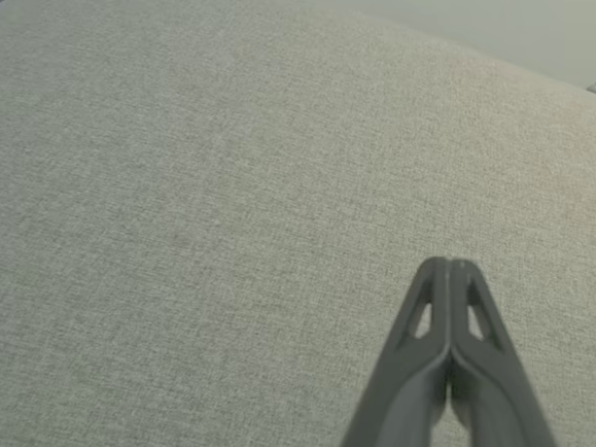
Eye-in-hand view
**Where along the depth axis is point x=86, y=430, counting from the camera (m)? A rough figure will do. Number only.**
0.20

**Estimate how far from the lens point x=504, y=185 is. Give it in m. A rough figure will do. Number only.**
0.30

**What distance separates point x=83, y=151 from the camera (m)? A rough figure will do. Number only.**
0.29

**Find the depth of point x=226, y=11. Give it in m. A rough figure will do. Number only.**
0.42

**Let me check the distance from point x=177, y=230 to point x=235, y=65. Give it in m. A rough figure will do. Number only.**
0.15

